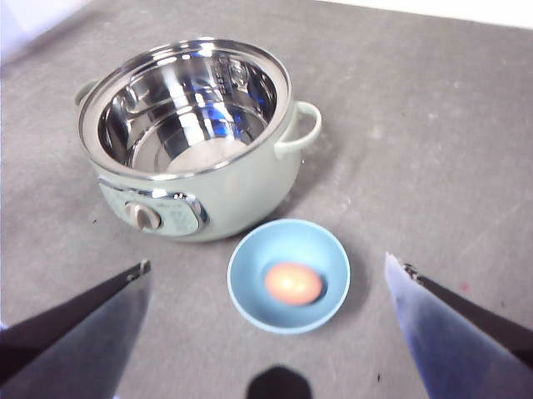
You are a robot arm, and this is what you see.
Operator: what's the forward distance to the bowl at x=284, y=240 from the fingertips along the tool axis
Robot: 25.2 centimeters from the fingertips.
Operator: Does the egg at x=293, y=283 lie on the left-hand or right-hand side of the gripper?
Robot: Should be right.
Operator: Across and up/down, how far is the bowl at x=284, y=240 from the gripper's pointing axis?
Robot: It's 1.3 centimeters right and 12.0 centimeters down in the gripper's frame.
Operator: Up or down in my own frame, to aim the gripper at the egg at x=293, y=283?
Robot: In gripper coordinates, pointing straight at the egg at x=293, y=283 requires the gripper to move down.
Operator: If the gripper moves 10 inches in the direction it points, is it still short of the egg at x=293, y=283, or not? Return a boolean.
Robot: False
